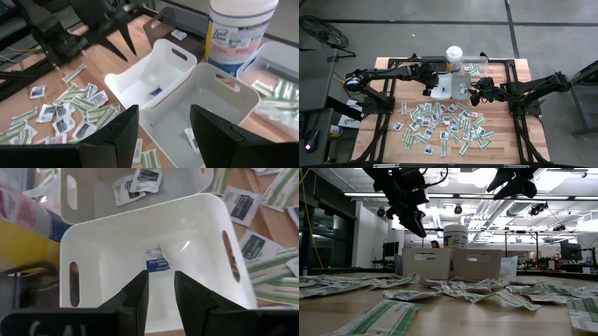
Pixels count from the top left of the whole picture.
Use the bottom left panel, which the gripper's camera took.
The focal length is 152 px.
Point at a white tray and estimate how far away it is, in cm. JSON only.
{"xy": [93, 261], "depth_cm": 23.7}
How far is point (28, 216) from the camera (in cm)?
17.8
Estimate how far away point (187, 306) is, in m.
0.08
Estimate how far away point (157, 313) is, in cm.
21.4
